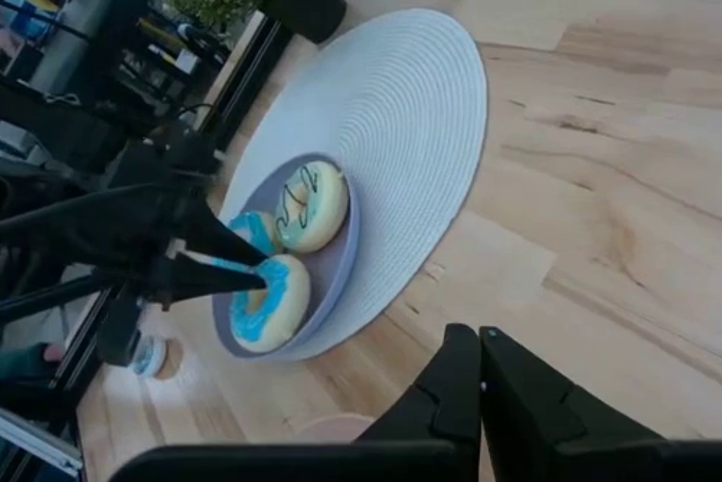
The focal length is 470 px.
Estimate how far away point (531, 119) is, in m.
0.330
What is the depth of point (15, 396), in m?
0.610
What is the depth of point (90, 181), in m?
0.329
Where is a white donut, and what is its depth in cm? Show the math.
Pixel: (313, 194)
Opposite edges: (312, 162), (312, 250)
Apparent size = 250 - 162 = 88 px
True size: about 7.8 cm
Depth = focal length * true size / apparent size = 470 * 7.8 / 88 = 41.7 cm
